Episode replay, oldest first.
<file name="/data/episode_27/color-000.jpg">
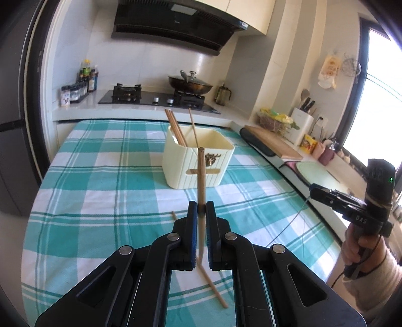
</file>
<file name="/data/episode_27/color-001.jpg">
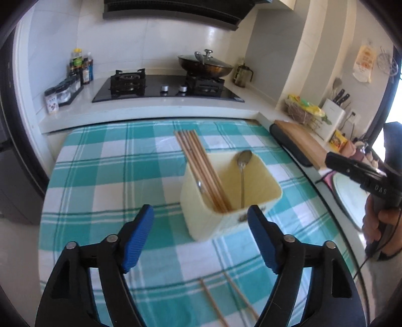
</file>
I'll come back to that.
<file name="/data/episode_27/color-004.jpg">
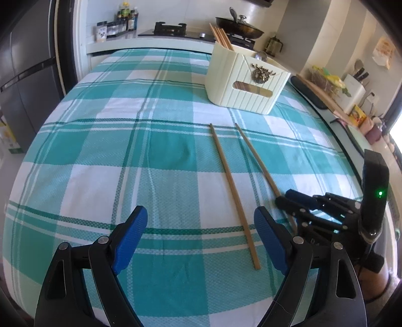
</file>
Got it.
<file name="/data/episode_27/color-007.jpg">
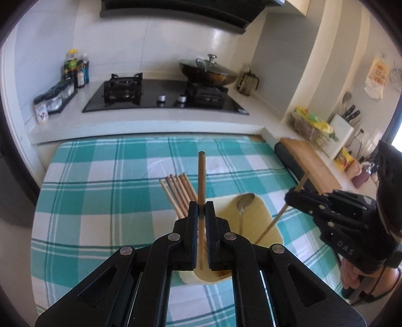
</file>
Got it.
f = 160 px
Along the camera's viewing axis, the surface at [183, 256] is 64 mm out.
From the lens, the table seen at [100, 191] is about 329 mm away.
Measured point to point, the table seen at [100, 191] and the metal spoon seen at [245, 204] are 337 mm apart.
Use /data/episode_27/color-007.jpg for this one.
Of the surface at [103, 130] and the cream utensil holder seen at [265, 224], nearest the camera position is the cream utensil holder seen at [265, 224].
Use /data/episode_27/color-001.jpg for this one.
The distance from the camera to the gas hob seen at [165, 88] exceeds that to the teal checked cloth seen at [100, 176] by 283 mm.
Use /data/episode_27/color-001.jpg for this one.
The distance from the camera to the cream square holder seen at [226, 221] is 222 mm.
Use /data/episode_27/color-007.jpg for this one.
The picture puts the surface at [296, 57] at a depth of 587 mm.
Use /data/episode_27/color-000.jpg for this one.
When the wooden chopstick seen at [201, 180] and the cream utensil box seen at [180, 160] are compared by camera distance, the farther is the cream utensil box.
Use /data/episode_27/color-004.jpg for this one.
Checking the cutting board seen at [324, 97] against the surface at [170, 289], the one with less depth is the surface at [170, 289].
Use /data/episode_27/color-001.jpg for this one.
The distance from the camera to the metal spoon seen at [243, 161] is 324 mm.
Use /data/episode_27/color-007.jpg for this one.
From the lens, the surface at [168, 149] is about 492 mm away.
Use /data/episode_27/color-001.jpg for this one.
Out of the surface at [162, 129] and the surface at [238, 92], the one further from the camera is the surface at [238, 92].
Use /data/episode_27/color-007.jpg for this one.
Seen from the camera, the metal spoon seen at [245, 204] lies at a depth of 273 mm.
